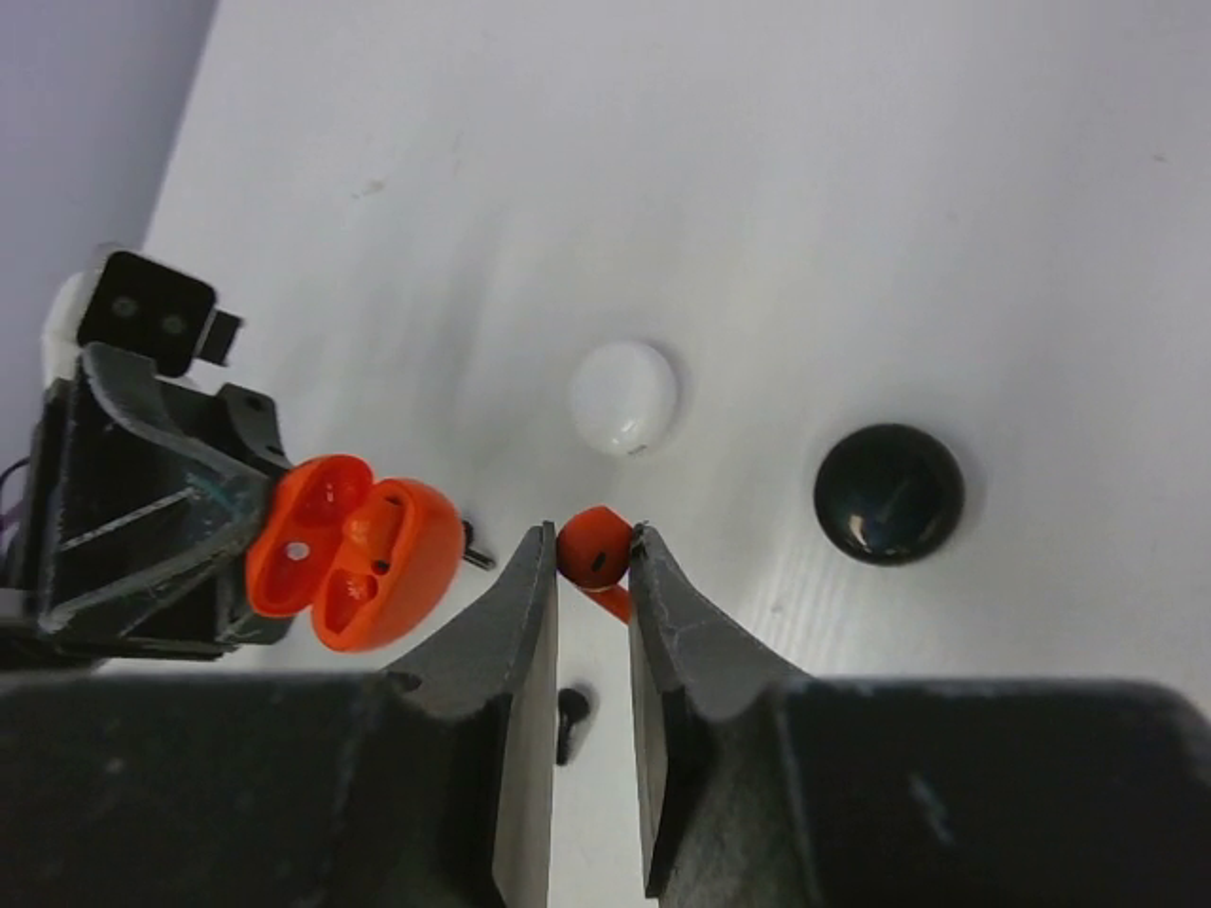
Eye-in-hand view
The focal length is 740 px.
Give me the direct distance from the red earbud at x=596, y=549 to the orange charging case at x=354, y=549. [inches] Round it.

3 in

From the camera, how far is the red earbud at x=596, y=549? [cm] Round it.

14 cm

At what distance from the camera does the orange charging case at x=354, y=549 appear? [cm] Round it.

19 cm

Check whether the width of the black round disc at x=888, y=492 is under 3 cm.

no

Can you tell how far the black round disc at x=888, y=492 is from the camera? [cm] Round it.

24 cm

